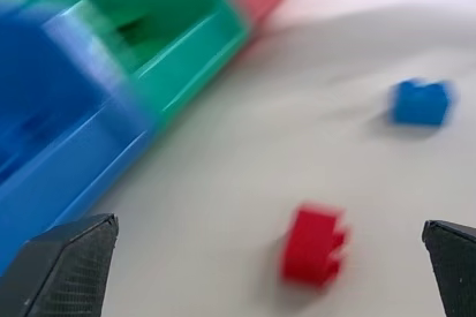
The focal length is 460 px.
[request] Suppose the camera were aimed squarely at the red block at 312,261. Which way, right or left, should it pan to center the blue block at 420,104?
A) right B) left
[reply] A) right
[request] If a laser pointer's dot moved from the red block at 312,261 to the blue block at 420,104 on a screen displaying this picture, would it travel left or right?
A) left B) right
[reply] B) right
